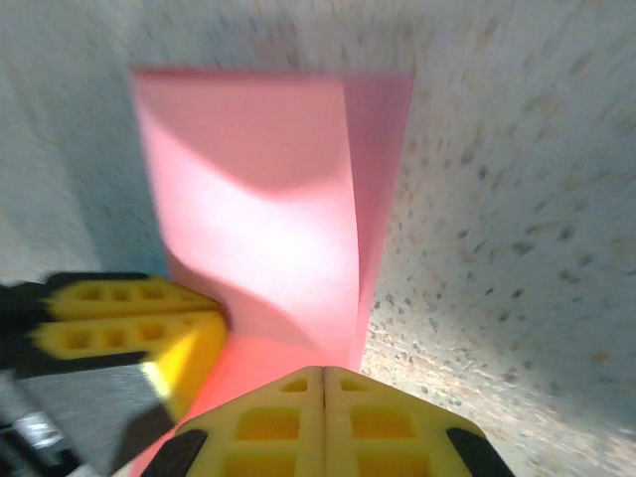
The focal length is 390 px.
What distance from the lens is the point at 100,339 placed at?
0.133 meters

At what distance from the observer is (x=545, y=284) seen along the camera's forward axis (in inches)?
3.72

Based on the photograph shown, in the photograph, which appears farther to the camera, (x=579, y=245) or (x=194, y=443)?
(x=579, y=245)

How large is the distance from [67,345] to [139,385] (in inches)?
1.11

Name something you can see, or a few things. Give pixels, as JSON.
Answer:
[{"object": "paper", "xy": [258, 219]}]

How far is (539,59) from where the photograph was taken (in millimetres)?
89

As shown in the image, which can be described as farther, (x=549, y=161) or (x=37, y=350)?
(x=37, y=350)

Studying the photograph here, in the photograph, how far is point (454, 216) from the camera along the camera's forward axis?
0.346ft

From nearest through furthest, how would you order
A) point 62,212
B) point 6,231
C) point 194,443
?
point 194,443, point 62,212, point 6,231

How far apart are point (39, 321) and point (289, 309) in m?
0.093

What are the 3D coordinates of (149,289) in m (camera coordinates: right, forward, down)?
(-0.072, 0.165, 0.020)

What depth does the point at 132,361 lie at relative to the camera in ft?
0.415

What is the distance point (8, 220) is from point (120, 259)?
0.191 meters

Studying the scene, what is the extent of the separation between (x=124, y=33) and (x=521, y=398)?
0.224 metres

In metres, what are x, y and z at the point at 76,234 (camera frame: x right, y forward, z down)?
(-0.159, 0.251, -0.006)

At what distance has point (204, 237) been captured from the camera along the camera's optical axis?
144 mm

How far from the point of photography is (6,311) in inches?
5.38

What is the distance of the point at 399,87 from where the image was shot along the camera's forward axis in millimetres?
105
